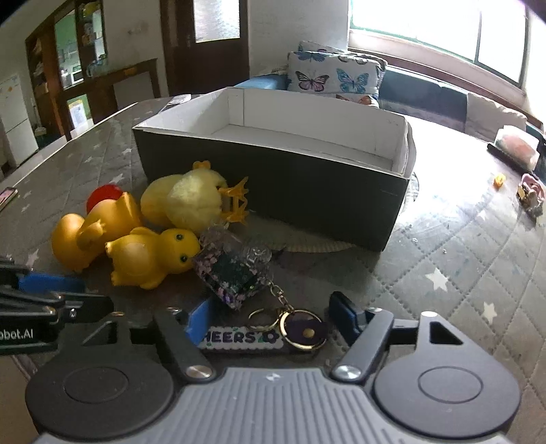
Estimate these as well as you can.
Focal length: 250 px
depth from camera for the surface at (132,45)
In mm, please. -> 1721 mm
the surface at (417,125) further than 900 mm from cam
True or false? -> False
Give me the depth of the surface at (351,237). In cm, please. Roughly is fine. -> 20 cm
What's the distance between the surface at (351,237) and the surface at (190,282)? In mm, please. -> 130 mm
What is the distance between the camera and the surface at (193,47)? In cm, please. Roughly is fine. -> 187 cm
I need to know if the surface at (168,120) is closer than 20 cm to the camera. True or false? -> False
